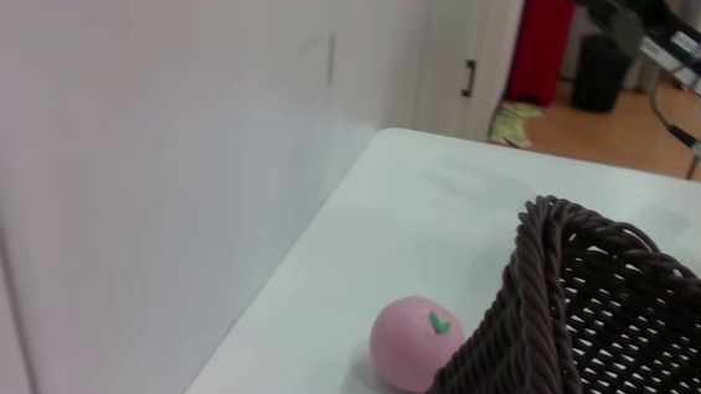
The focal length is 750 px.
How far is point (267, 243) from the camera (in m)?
0.637
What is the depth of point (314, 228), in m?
0.736
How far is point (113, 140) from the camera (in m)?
0.387
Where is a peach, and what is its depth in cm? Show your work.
Location: (412, 345)
Edge pixels: (382, 380), (439, 304)
Size in the image = √((439 − 382)² + (380 − 304)²) = 95 px
True size ≈ 7.0 cm
Distance = focal length × true size / size in the image = 750 × 7.0 / 95 = 55.3 cm
